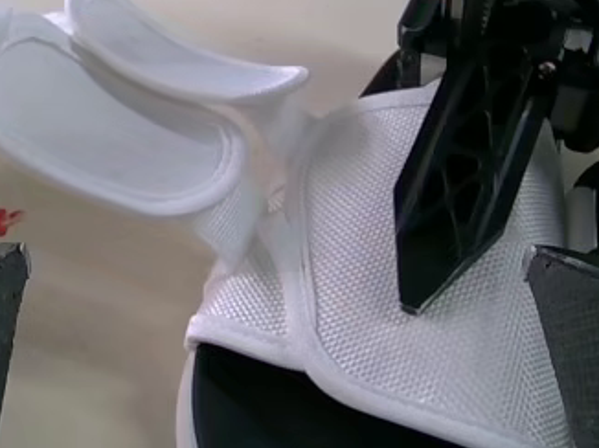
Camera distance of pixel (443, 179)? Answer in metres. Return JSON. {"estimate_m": 0.170}
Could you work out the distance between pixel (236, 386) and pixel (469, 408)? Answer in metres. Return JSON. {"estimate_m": 0.051}
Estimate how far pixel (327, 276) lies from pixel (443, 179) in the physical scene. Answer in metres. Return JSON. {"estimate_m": 0.035}
